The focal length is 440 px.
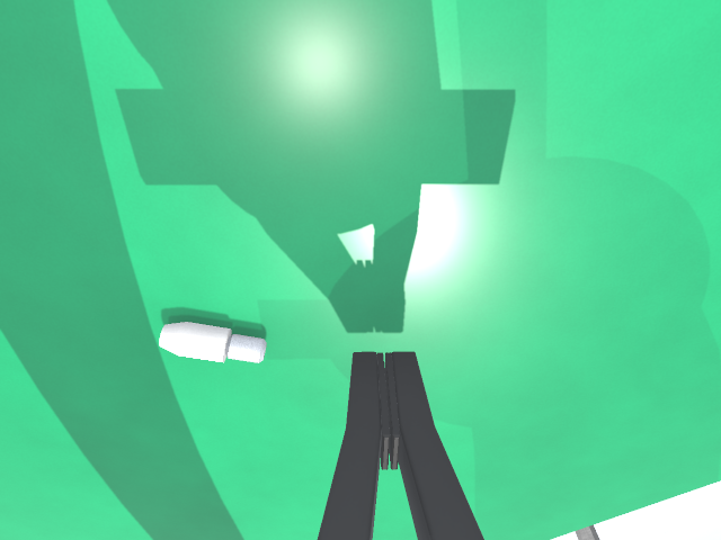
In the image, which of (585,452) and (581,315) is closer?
(581,315)

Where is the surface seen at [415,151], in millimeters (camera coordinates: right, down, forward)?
(16, -35, 128)

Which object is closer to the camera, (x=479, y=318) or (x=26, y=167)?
(x=26, y=167)

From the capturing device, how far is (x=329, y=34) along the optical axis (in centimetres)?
11.1

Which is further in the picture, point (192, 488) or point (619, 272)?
point (192, 488)

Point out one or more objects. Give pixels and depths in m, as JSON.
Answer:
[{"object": "plug", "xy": [211, 343], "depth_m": 0.155}]

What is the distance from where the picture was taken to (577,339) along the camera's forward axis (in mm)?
171

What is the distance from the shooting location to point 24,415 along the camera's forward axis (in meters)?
0.19

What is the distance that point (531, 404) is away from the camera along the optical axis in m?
0.19

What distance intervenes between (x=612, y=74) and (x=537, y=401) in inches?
5.26

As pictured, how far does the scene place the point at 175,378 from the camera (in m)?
0.18

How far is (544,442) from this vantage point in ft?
0.69

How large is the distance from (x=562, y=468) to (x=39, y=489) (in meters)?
0.27

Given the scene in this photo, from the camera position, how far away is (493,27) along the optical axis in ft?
0.36

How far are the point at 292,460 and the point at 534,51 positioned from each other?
198mm

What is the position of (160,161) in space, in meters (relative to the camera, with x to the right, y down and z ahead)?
(-0.059, -0.032, 0.129)

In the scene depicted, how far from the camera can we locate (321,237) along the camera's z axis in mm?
144

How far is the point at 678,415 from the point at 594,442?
1.51 inches
